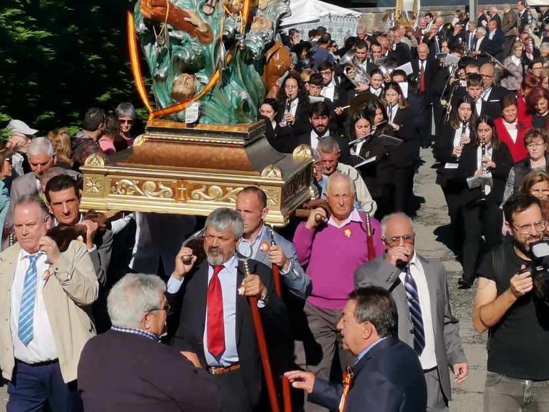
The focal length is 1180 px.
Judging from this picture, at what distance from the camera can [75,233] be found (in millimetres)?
7242

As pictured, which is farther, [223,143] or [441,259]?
[441,259]

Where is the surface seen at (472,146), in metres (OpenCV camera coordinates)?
(1.86, -0.56, 11.18)

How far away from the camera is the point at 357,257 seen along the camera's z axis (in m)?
7.71

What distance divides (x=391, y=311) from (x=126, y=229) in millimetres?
4762

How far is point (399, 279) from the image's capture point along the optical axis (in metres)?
6.50

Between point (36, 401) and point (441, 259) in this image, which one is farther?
point (441, 259)

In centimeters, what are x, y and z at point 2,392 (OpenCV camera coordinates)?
(-207, 142, 898)

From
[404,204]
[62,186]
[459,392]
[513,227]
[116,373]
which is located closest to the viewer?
[116,373]

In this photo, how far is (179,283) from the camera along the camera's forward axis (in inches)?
274

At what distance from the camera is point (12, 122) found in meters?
10.4

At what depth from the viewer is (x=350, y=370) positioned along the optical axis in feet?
16.6

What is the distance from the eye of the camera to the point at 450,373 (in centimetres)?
751

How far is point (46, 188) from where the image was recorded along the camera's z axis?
7.65 meters

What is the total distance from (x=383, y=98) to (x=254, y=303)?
6.82 meters

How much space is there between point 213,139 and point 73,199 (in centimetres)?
231

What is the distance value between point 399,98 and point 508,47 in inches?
377

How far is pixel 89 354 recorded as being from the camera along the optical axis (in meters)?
4.82

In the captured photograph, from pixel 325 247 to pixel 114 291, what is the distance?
308 centimetres

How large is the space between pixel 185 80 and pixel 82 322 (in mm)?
3452

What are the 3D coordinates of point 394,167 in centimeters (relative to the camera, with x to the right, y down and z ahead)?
(123, -39, 1213)

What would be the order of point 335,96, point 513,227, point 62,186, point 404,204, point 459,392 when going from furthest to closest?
1. point 335,96
2. point 404,204
3. point 459,392
4. point 62,186
5. point 513,227

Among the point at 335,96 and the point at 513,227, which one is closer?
the point at 513,227
